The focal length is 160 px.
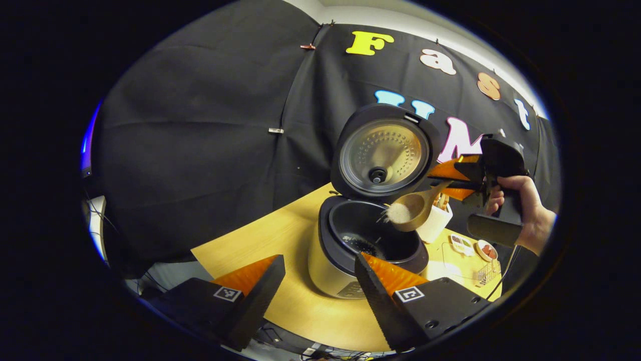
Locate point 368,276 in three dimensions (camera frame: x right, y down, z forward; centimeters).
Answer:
(3.5, 7.8, 9.7)

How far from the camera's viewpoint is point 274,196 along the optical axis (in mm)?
1009

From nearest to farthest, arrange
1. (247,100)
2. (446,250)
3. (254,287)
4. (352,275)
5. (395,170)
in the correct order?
1. (254,287)
2. (352,275)
3. (395,170)
4. (446,250)
5. (247,100)

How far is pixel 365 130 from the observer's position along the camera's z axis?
0.928 feet

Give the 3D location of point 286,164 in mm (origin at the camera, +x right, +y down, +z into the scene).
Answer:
(-211, -137, 933)

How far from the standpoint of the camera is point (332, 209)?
0.302m

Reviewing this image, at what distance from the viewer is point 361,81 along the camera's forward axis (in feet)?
2.279

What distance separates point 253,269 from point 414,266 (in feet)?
0.784

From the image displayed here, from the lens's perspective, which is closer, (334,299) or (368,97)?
(334,299)

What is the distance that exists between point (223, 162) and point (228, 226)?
1.401ft

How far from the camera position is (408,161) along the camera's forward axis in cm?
31.6

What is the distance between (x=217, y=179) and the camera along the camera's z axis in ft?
2.113

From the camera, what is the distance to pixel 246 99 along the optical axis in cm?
58.9

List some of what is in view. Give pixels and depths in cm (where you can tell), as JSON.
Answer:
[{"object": "wire basket", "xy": [484, 273]}, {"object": "wooden spoon", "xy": [412, 210]}, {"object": "rice cooker", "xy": [350, 260], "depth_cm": 20.6}]

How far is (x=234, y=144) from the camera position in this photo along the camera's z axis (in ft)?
2.144

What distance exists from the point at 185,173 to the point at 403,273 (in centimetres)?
74.1

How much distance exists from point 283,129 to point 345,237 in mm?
773

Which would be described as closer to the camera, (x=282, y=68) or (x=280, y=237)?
(x=280, y=237)
